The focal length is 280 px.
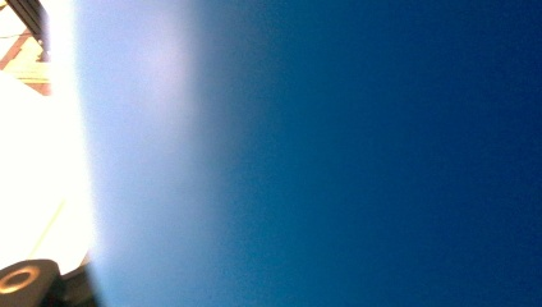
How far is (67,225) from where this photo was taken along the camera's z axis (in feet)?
0.972

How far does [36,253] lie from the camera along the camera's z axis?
268 millimetres

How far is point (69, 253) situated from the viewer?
292 mm
